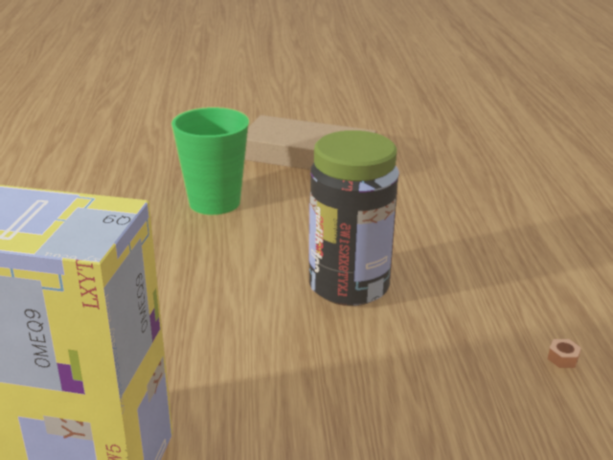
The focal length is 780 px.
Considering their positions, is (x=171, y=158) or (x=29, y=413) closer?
(x=29, y=413)

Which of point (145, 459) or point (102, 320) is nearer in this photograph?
point (102, 320)

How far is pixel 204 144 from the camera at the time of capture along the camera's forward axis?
67.7 centimetres

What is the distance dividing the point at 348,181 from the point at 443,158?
31.4 cm

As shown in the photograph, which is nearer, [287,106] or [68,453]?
[68,453]

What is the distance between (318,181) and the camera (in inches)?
21.95

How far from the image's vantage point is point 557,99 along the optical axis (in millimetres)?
992

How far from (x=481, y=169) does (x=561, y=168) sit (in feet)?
0.280

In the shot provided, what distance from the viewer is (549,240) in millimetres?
692

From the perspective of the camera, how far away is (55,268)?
14.02 inches

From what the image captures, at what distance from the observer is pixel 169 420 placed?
473 millimetres

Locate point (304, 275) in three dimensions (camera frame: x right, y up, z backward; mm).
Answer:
(-2, -37, -639)

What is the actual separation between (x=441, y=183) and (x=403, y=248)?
0.135 metres

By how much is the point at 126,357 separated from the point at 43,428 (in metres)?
0.065

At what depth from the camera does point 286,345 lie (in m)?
0.561

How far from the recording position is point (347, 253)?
0.572 meters

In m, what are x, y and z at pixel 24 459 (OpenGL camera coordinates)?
(-0.154, -0.125, -0.428)

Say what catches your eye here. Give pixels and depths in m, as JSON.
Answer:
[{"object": "nut", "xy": [564, 353], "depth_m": 0.555}]
